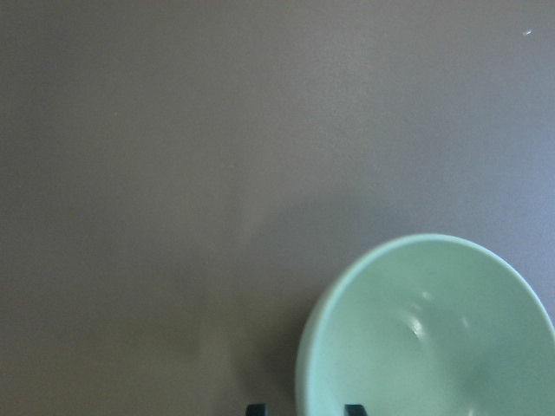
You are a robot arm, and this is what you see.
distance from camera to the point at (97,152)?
Roughly 208 mm

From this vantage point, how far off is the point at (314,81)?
Roughly 248 mm

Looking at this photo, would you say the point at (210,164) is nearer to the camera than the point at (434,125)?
Yep

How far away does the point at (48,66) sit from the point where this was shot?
Roughly 210 mm

